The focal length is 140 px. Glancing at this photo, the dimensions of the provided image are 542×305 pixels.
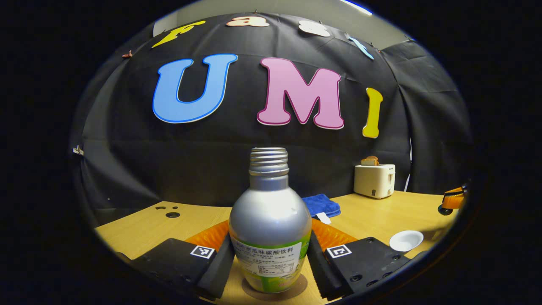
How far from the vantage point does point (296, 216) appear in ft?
0.264

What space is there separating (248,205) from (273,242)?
34 mm

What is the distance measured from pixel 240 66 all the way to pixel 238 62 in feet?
0.102

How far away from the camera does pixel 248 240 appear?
74 mm

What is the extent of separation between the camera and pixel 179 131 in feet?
1.177

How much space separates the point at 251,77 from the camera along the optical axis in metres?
0.398

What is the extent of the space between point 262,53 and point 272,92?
23.9 cm

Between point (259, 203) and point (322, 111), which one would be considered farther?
point (322, 111)

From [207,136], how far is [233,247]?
0.364 metres

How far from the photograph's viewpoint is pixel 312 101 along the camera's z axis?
429 mm

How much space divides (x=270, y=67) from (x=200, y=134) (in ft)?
1.191

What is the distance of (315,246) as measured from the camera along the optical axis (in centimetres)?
7.7

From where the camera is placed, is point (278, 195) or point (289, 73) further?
point (289, 73)

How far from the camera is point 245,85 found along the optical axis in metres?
0.395

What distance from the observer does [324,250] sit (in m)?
0.068

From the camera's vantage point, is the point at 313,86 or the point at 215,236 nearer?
the point at 215,236

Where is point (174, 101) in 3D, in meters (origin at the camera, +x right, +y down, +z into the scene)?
(-0.332, -0.207, 0.340)

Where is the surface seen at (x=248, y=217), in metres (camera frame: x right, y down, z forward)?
(-0.015, 0.046, 0.077)

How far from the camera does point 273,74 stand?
40.7cm

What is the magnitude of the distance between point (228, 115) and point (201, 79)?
199 millimetres

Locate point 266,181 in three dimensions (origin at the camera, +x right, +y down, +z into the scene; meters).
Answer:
(-0.003, 0.020, 0.087)
